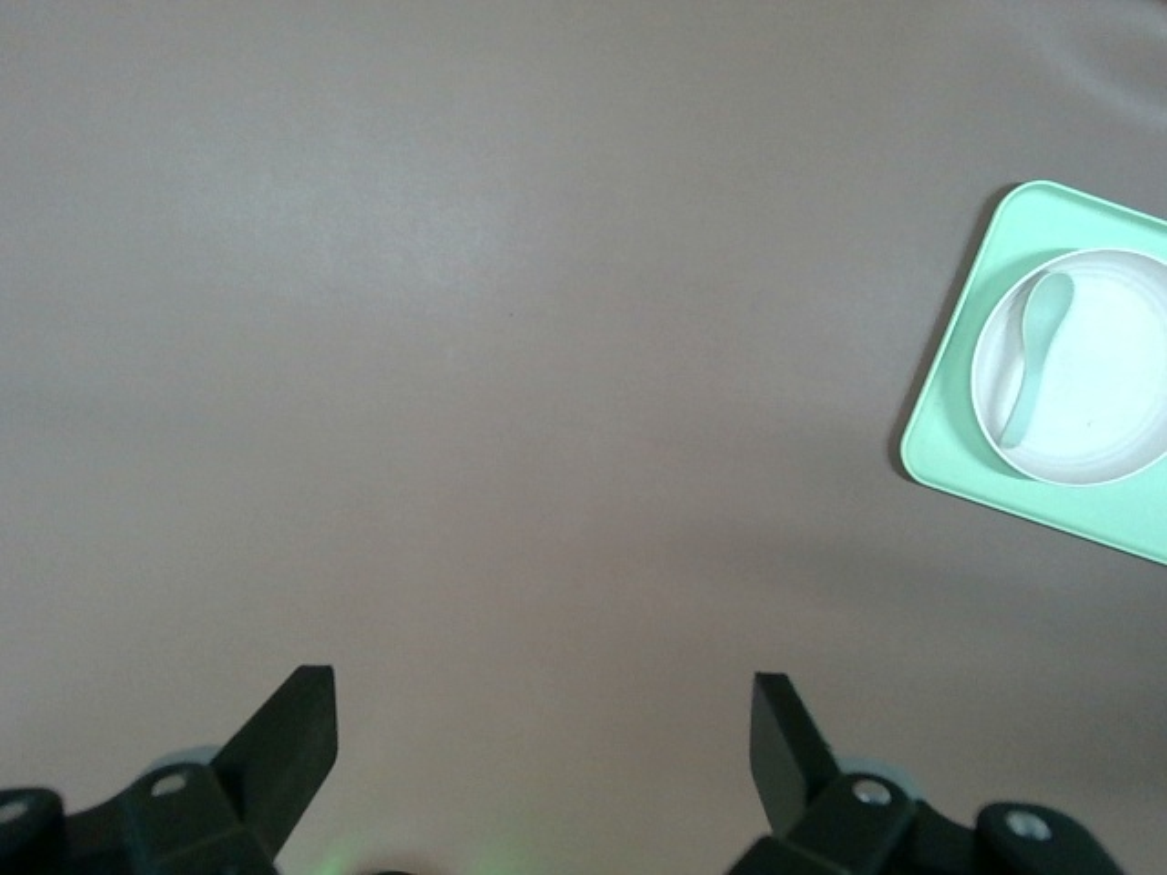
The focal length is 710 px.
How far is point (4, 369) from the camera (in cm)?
62.5
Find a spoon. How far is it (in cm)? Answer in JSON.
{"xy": [1047, 305], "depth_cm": 58.5}
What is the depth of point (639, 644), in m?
0.656
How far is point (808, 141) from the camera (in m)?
0.582
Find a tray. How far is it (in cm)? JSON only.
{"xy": [1043, 219], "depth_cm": 58.4}
